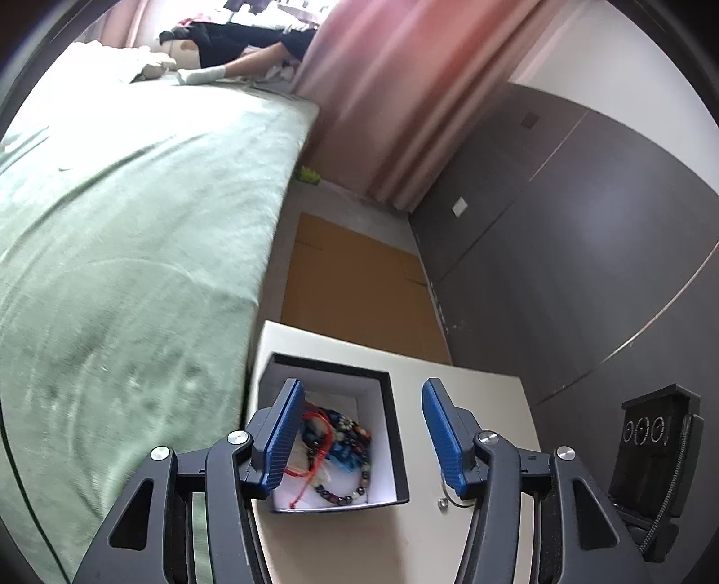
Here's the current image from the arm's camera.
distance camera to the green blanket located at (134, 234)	0.243 m
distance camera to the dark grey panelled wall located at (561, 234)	0.731 m
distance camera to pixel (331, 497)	0.192 m
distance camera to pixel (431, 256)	1.405 m
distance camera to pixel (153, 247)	0.250 m
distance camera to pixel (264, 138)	0.583 m
